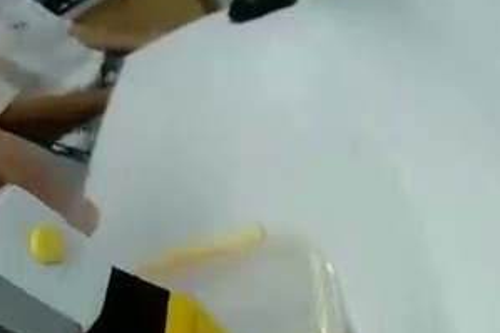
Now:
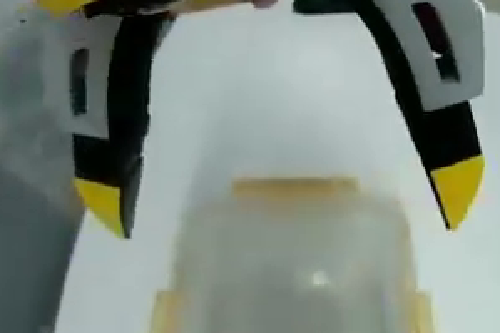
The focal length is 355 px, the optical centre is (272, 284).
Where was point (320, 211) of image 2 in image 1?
[252, 252]
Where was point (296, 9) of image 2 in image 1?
[232, 18]
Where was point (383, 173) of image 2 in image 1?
[319, 191]
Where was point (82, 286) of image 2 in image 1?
out of view
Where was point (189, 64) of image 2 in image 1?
[132, 108]
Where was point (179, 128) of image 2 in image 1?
[123, 183]
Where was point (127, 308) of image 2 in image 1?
out of view
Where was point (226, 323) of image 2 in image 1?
out of view
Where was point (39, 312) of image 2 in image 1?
out of view
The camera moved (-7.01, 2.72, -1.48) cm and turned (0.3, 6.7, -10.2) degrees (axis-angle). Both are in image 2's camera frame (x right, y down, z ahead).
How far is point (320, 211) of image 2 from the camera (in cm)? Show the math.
In image 1: (252, 252)
Lens distortion: small
Corrected for the turn = (252, 252) rotated by (-0.3, -6.7, 10.2) degrees = (216, 247)
Disparity in x = 216 − 320 = -104 px
Pixels from centre = 216 − 272 = -56 px
Depth = (focal length × move right − pixels from centre × move ahead) ÷ disparity = (355 × (-7.01) − (-56) × (-1.48)) ÷ (-104) = (-2488.55 − 82.88) ÷ (-104) = -2571.43 ÷ (-104) = 24.7 cm
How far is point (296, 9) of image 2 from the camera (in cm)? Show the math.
In image 1: (232, 18)
Lens distortion: too large to triangulate
Depth by eye ≈ 39.9 cm
